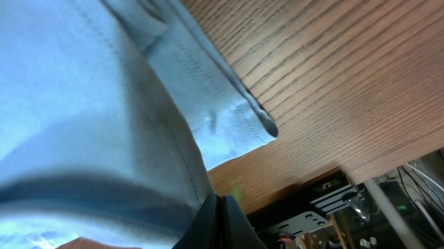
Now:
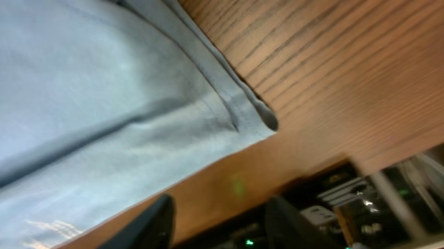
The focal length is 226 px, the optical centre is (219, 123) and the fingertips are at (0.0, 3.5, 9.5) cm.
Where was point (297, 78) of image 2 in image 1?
[290, 93]
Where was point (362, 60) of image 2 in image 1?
[346, 79]
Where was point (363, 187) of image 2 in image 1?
[353, 194]
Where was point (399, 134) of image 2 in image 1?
[384, 145]
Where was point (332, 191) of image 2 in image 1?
[324, 197]
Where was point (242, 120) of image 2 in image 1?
[245, 126]
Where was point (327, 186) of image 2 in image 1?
[320, 193]
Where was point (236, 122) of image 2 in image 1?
[239, 128]
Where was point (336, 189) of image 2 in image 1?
[327, 195]
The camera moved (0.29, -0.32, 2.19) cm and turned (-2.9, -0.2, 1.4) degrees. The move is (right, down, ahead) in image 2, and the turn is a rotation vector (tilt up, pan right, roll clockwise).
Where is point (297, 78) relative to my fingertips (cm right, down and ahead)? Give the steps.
In image 1: (290, 93)
Lens distortion: small
Corrected for the turn = (290, 93) rotated by (2.9, 0.2, -1.4) degrees = (291, 79)
Shift in x = 291 - 297 = -6 px, too small to triangulate
Depth by eye: about 14.8 cm
Right of the camera = (x - centre x) * depth / focal length = (297 - 219) * 14.8 / 226 = 5.1 cm
Down from the camera = (y - centre y) * depth / focal length = (78 - 123) * 14.8 / 226 = -2.9 cm
From the fingertips = (right, down, depth) - fingertips = (5.1, -2.9, 14.8) - (0.0, 3.5, 9.5) = (5.1, -6.4, 5.3) cm
Between the fingers? no
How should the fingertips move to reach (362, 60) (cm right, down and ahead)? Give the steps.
In image 1: (346, 79)
Lens distortion: small
Corrected for the turn = (346, 79) rotated by (2.9, 0.2, -1.4) degrees = (347, 64)
Shift in x = 347 - 362 = -15 px
Pixels from centre = 347 - 219 = 128 px
Depth = (focal length * move right - pixels from centre * move ahead) / shift = (226 * 0.29 - 128 * 2.19) / (-15) = (65.54 - 280.32) / (-15) = -214.78 / (-15) = 14.3 cm
Right of the camera = (x - centre x) * depth / focal length = (362 - 219) * 14.3 / 226 = 9.0 cm
Down from the camera = (y - centre y) * depth / focal length = (60 - 123) * 14.3 / 226 = -4.0 cm
From the fingertips = (right, down, depth) - fingertips = (9.0, -4.0, 14.3) - (0.0, 3.5, 9.5) = (9.0, -7.5, 4.8) cm
Between the fingers? no
